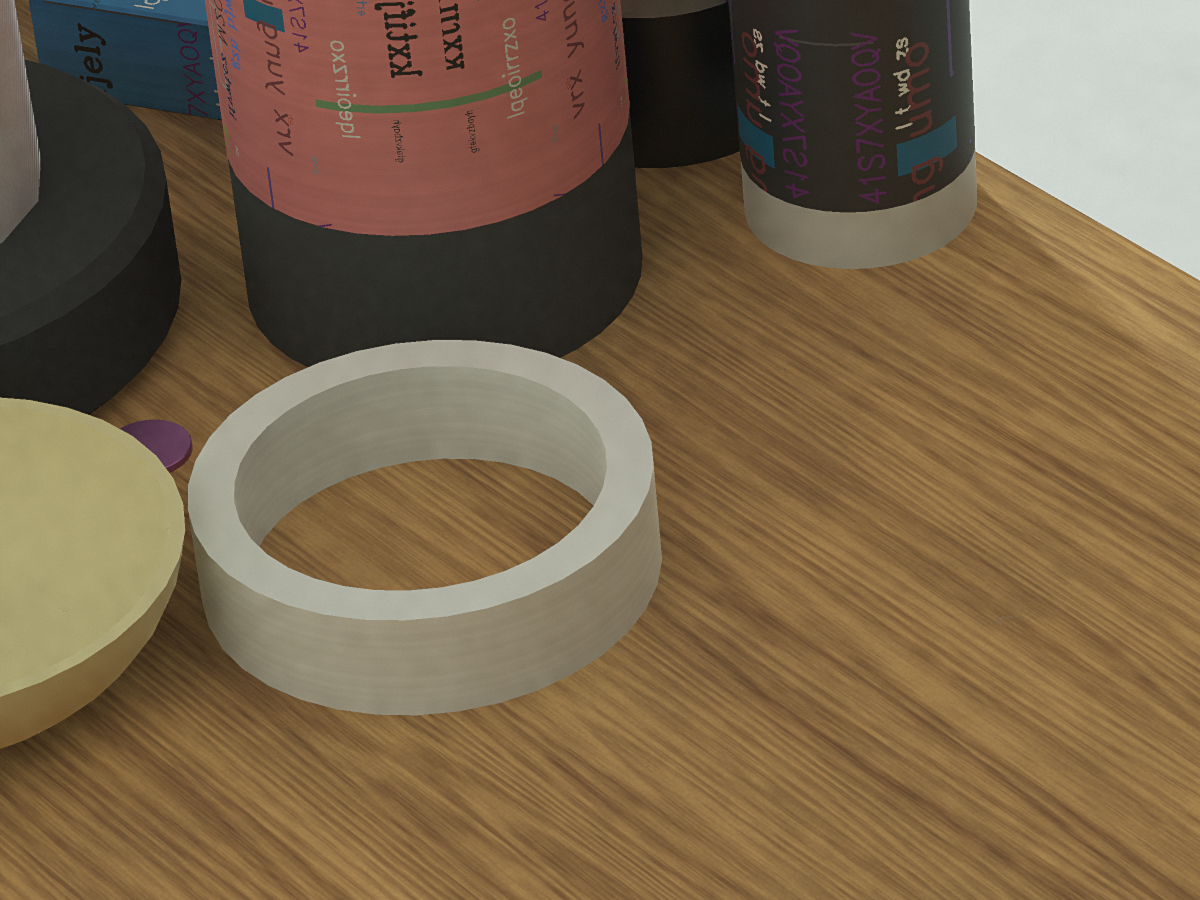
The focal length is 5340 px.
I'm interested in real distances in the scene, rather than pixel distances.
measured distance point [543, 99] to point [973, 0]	60.9 inches
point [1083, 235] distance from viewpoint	46.3 inches
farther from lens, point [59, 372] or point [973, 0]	Point [973, 0]
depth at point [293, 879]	40.2 inches
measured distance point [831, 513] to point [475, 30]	4.9 inches
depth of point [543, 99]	43.9 inches
